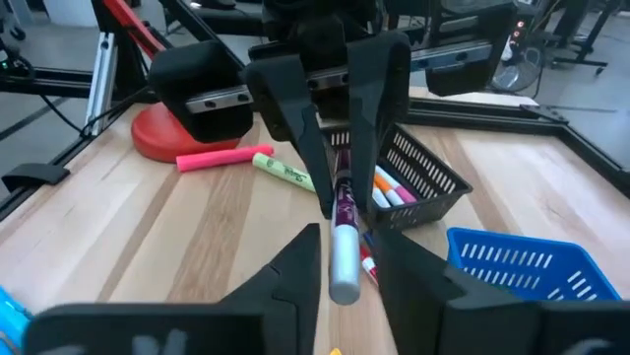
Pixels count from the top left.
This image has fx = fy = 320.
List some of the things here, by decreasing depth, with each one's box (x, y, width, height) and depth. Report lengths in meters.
1. pink marker: [376, 166, 41, 37]; 0.366 m
2. black plastic basket: [322, 124, 150, 106]; 0.358 m
3. blue plastic basket: [447, 228, 173, 73]; 0.274 m

